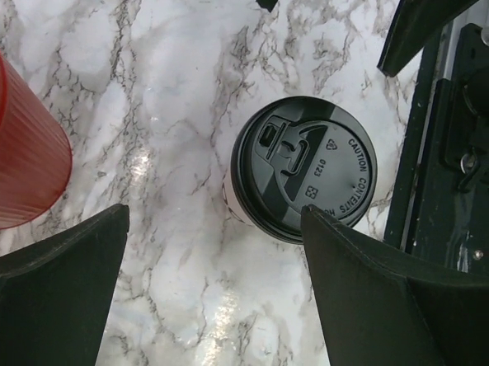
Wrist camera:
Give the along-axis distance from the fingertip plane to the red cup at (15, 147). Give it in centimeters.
~3.2 cm

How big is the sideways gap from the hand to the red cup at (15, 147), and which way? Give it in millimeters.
left: 101 mm

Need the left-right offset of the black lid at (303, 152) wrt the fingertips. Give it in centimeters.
right: 4.9 cm

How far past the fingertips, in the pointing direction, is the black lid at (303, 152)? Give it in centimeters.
~4.5 cm

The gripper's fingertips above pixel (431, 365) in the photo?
yes

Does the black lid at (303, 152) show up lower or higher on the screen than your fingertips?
higher

